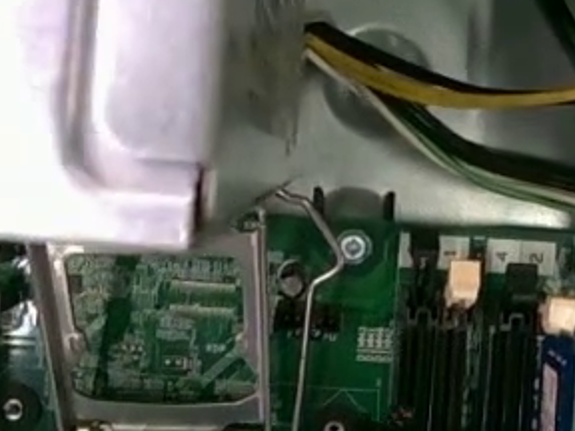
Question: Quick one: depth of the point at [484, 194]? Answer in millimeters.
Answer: 192 millimeters

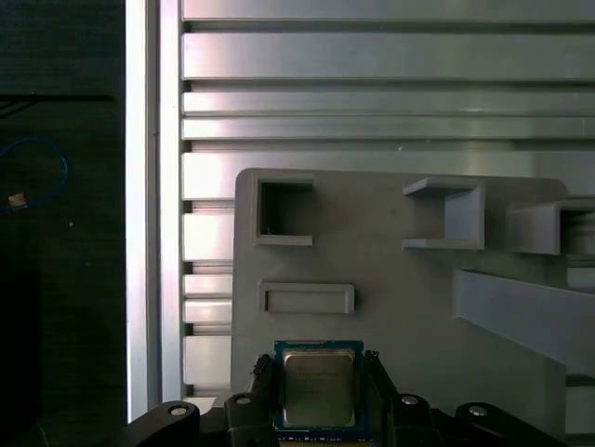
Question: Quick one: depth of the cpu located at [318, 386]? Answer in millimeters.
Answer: 147 millimeters

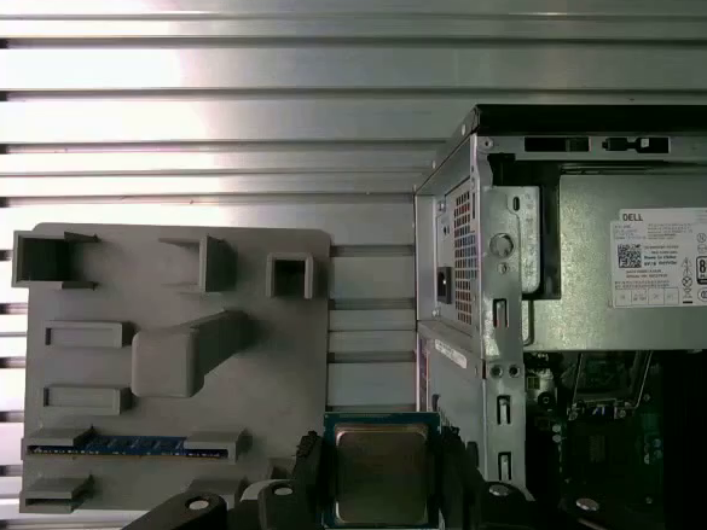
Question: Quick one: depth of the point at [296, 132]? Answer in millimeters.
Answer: 360 millimeters

